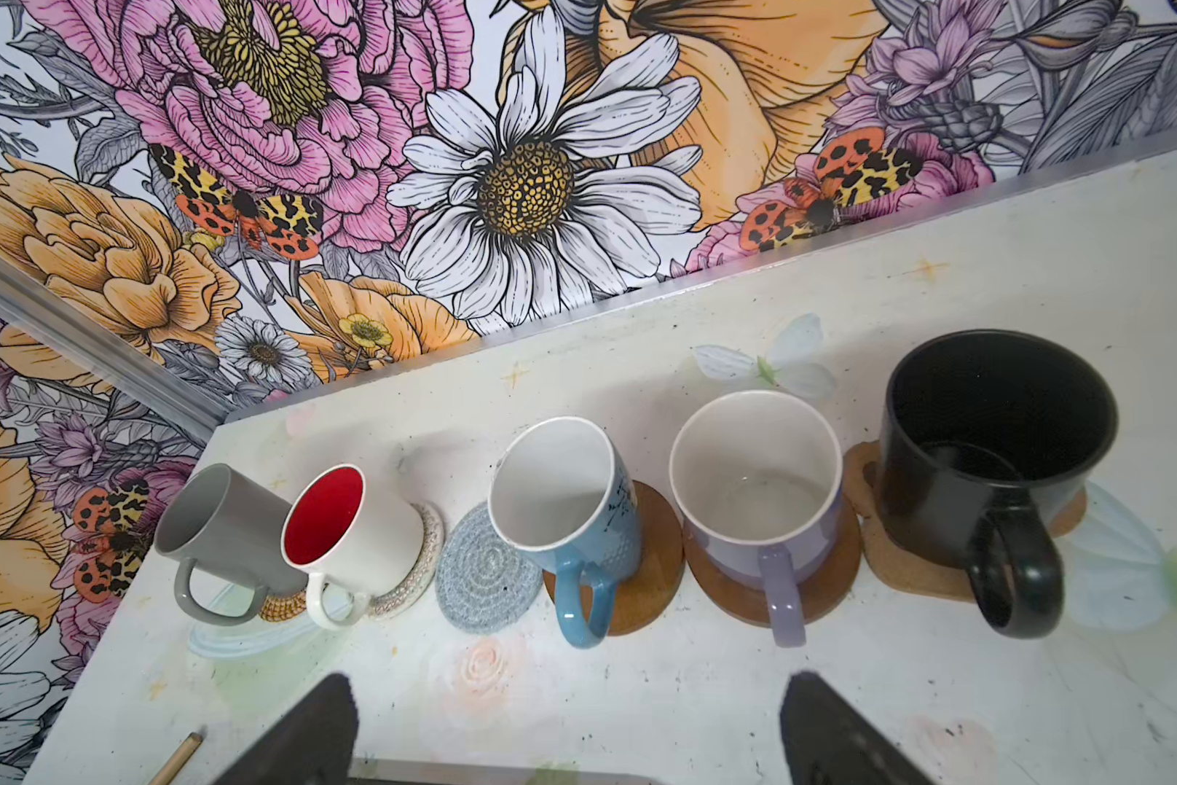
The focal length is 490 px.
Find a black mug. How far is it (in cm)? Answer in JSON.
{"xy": [996, 428], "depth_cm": 27.2}
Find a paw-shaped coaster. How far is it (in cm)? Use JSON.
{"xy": [896, 563], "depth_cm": 29.0}
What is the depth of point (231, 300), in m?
0.61
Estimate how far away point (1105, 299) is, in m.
0.33
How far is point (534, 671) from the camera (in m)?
0.35
